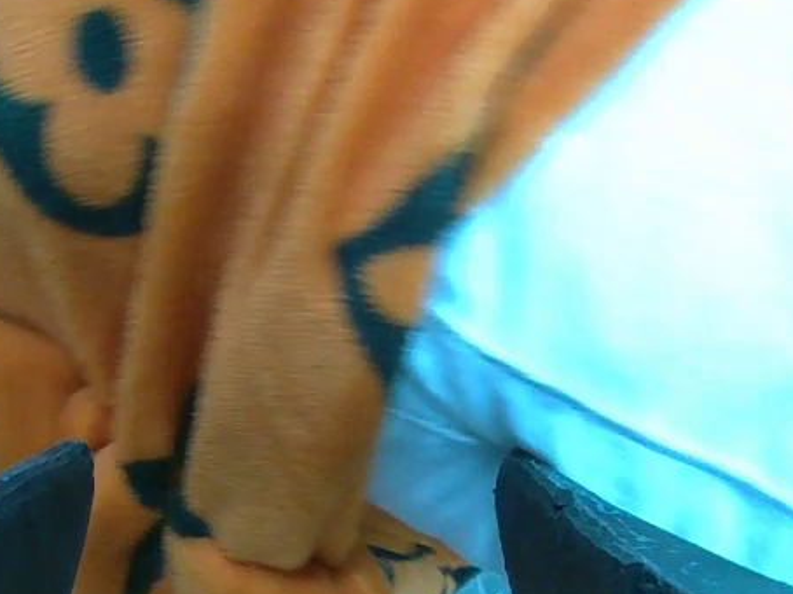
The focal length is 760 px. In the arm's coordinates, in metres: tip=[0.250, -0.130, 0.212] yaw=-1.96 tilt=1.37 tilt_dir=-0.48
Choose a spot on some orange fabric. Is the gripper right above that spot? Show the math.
Orange fabric: pixel (60, 182)
Going straight down, the gripper lands at: (291, 458)
Gap right in the picture ≈ -0.053 m
Gap up in the picture ≈ 0.037 m
Picture right, in the arm's axes = (cos(yaw), sin(yaw)) = (cos(-1.96), sin(-1.96)) = (-0.379, -0.925)
Picture up, in the arm's axes = (-sin(yaw), cos(yaw)) = (0.925, -0.379)
Move = gap right · picture right + gap up · picture up = -0.053 · (-0.379, -0.925) + 0.037 · (0.925, -0.379) = (0.054, 0.035) m
New position = tip + move = (0.250, -0.130) + (0.054, 0.035) = (0.304, -0.095) m
Length of the move = √(0.054² + 0.035²) = 0.064 m
Lined up (within 0.02 m)? 0.064 ≥ 0.02, so no
